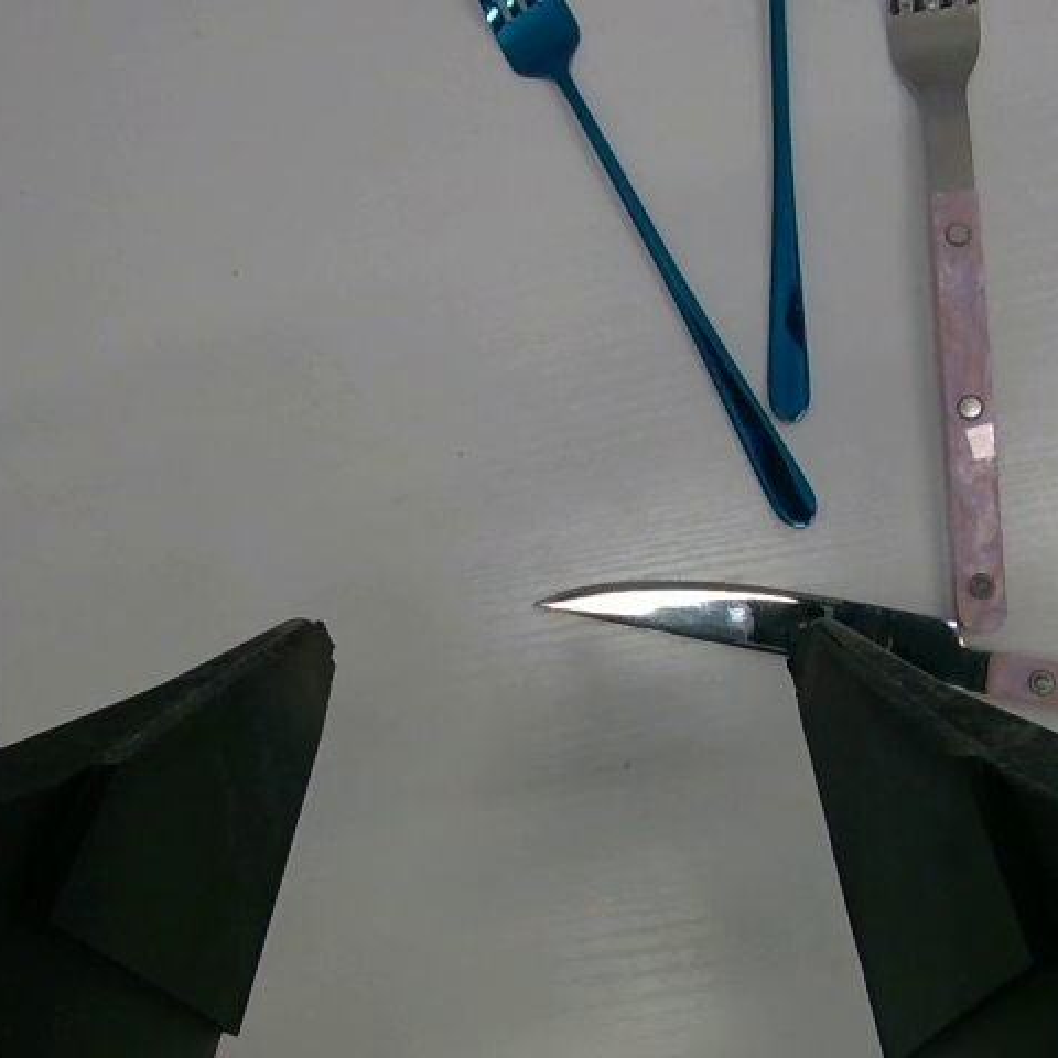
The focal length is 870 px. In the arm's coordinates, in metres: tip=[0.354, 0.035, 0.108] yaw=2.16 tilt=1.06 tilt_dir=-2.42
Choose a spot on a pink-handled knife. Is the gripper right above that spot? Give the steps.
Pink-handled knife: at (695, 607)
Where the gripper would land: (646, 649)
Offset right in the image ~ 0.014 m
Offset up in the image ~ 0.011 m
Image right, in the arm's axes = (cos(yaw), sin(yaw)) = (cos(2.16), sin(2.16)) = (-0.556, 0.831)
Image up, in the arm's axes = (-sin(yaw), cos(yaw)) = (-0.831, -0.556)
Move = offset right * image right + offset up * image up = 0.014 * (-0.556, 0.831) + 0.011 * (-0.831, -0.556) = (-0.017, 0.006) m
New position = tip + move = (0.354, 0.035) + (-0.017, 0.006) = (0.337, 0.041) m
Distance to move = sqrt((-0.017)**2 + 0.006**2) = 0.018 m
Lined up (within 0.02 m)? 0.018 < 0.02, so yes
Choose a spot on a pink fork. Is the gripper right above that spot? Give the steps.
Pink fork: at (959, 331)
Where the gripper would land: (646, 649)
Offset right in the image ~ 0.086 m
Offset up in the image ~ 0.081 m
Image right, in the arm's axes = (cos(yaw), sin(yaw)) = (cos(2.16), sin(2.16)) = (-0.556, 0.831)
Image up, in the arm's axes = (-sin(yaw), cos(yaw)) = (-0.831, -0.556)
Move = offset right * image right + offset up * image up = 0.086 * (-0.556, 0.831) + 0.081 * (-0.831, -0.556) = (-0.115, 0.026) m
New position = tip + move = (0.354, 0.035) + (-0.115, 0.026) = (0.239, 0.061) m
Distance to move = sqrt((-0.115)**2 + 0.026**2) = 0.118 m
Lined up (within 0.02 m)? 0.118 >= 0.02, so no
